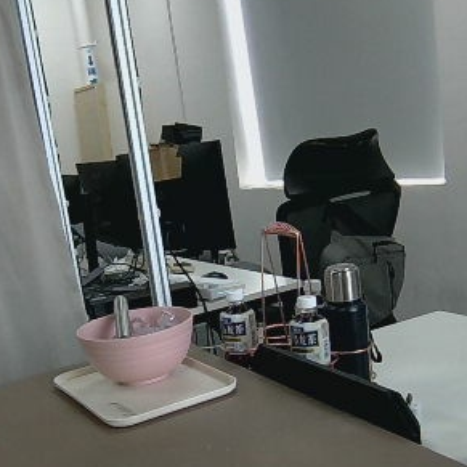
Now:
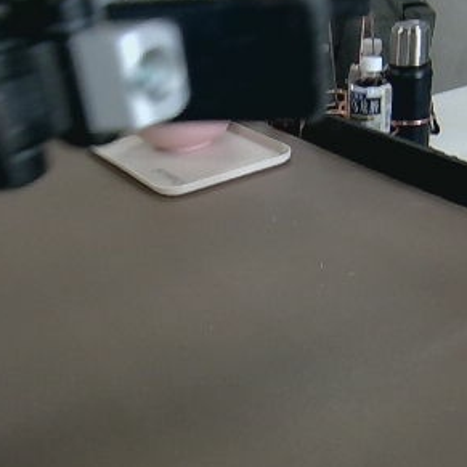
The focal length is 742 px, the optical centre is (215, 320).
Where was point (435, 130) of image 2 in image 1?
[378, 358]
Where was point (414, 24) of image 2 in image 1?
[345, 266]
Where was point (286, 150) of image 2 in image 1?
[232, 381]
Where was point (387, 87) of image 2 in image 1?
[323, 322]
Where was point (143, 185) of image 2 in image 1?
[96, 417]
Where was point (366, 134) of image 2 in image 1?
[303, 364]
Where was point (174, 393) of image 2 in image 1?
out of view
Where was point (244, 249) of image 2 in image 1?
out of view
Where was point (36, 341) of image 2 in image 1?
out of view
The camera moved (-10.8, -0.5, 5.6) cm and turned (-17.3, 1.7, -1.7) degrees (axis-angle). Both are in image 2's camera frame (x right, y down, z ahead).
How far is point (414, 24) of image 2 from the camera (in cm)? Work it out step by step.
Same point in image 1: (345, 266)
Lens distortion: small
Without the rotation = (345, 266) rotated by (17.3, -1.7, 1.7) degrees = (336, 33)
Disparity in x = 336 − 414 = -78 px
Pixels from centre = 336 − 215 = 121 px
Depth = (focal length × move right − pixels from centre × move ahead) / disparity = (742 × (-10.8) − 121 × 5.6) / (-78) = (-8013.6 − 677.6) / (-78) = -8691.2 / (-78) = 111.4 cm
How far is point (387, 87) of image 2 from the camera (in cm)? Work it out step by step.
Same point in image 1: (323, 322)
Lens distortion: small
Without the rotation = (323, 322) rotated by (17.3, -1.7, 1.7) degrees = (308, 95)
Disparity in x = 308 − 387 = -79 px
Pixels from centre = 308 − 215 = 93 px
Depth = (focal length × move right − pixels from centre × move ahead) / disparity = (742 × (-10.8) − 93 × 5.6) / (-79) = (-8013.6 − 520.8) / (-79) = -8534.4 / (-79) = 108.0 cm
